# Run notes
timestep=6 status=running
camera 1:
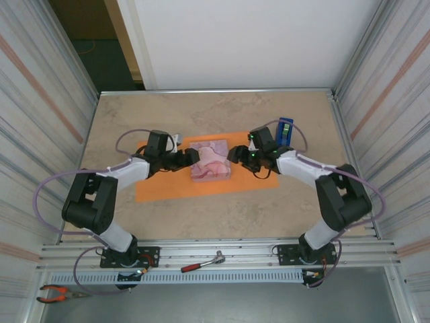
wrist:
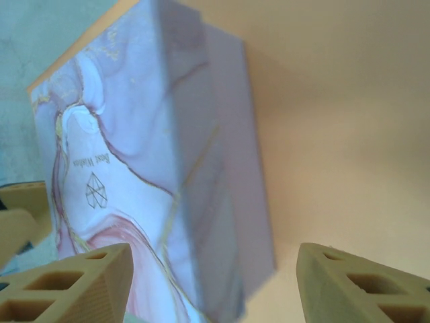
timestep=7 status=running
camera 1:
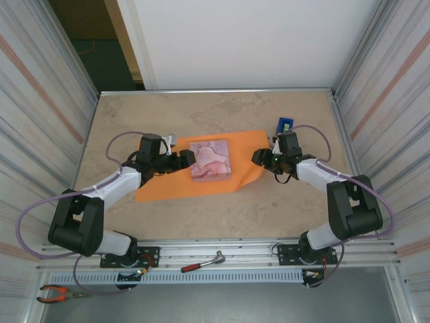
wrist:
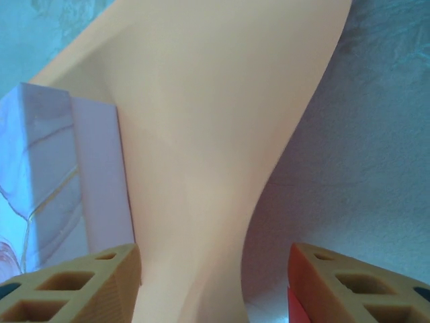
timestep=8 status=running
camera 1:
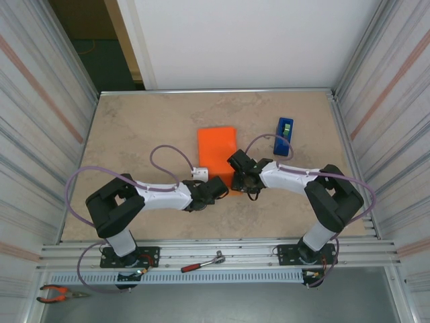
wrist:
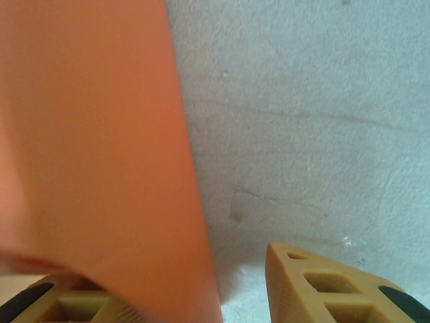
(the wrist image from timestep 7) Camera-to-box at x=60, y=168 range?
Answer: Estimated at 16.8 centimetres.
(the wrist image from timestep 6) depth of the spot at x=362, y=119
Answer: About 12.4 centimetres from the camera.
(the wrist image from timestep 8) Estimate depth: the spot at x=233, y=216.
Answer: Close to 10.0 centimetres.
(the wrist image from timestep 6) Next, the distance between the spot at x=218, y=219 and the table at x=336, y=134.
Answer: Roughly 7.2 centimetres.
